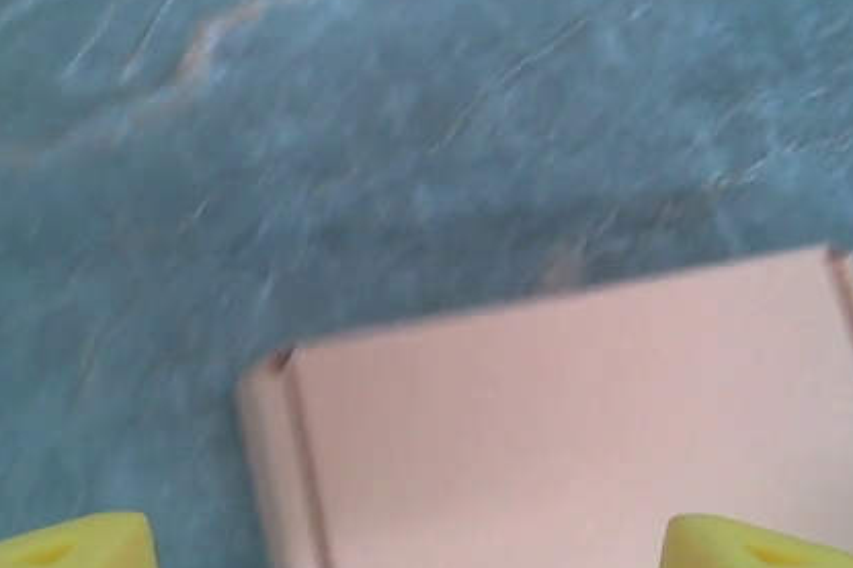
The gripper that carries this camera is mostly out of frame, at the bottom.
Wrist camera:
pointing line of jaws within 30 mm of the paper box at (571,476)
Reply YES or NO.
NO
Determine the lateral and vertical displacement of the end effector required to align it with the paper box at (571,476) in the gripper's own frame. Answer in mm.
34 mm right, then 42 mm down
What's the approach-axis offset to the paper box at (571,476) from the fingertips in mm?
61 mm
